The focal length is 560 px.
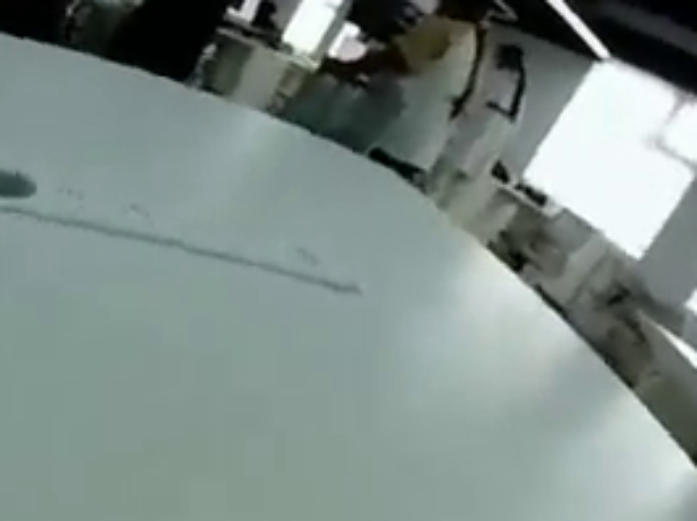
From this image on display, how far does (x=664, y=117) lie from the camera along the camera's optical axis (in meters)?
4.645

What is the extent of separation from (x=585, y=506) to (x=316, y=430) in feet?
0.639

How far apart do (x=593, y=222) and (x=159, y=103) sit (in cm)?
499.4

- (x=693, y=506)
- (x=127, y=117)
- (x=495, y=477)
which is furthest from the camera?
(x=127, y=117)

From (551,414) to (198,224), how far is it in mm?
293

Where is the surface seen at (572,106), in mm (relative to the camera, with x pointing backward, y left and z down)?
(-5408, -2338, -1706)

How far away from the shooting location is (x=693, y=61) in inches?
153.81

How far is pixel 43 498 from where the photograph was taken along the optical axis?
5.09 inches

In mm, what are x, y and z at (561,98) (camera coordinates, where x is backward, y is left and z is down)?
(-5522, -2271, -1815)

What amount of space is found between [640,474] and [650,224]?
4.837 metres

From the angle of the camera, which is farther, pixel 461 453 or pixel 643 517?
pixel 643 517

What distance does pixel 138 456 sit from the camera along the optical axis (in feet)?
0.537

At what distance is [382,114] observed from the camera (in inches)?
82.19

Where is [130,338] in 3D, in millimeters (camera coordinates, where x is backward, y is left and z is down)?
(-218, 90, 30)

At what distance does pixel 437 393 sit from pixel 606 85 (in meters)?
5.865

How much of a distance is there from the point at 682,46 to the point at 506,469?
4.796 metres

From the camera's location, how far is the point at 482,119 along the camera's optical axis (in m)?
3.439

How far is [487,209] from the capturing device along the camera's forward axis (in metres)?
4.581

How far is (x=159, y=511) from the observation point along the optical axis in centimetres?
14.8

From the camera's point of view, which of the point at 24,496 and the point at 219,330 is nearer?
the point at 24,496

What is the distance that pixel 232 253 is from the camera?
13.53 inches

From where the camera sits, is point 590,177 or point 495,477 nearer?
point 495,477

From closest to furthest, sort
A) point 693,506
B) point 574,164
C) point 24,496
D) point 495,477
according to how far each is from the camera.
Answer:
point 24,496 < point 495,477 < point 693,506 < point 574,164
